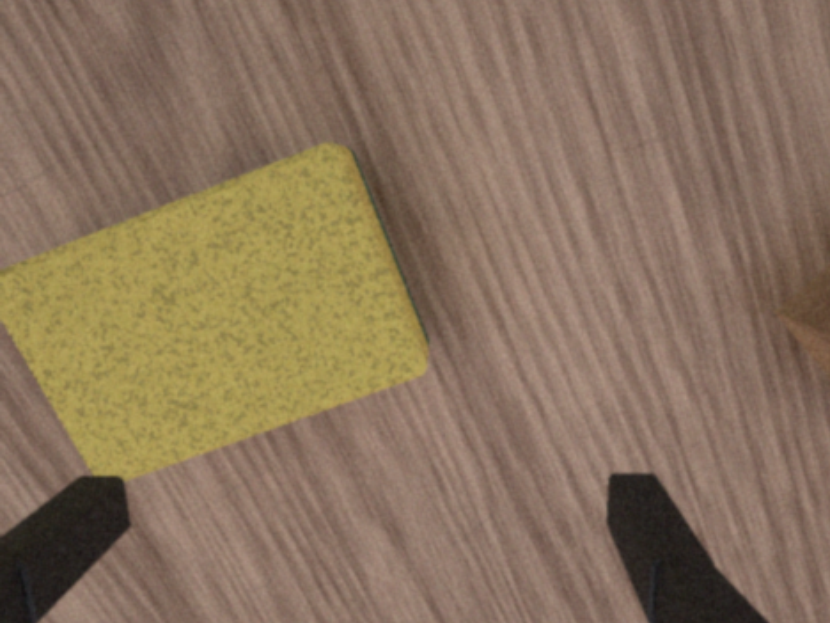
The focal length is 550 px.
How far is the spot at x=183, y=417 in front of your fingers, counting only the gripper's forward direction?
4.2 centimetres
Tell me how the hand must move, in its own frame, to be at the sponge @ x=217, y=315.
left by 4.5 centimetres, then up by 2.7 centimetres, then forward by 4.2 centimetres
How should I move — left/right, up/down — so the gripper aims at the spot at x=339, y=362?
left by 1.4 centimetres, then up by 1.4 centimetres
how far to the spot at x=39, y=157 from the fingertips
13.8 centimetres
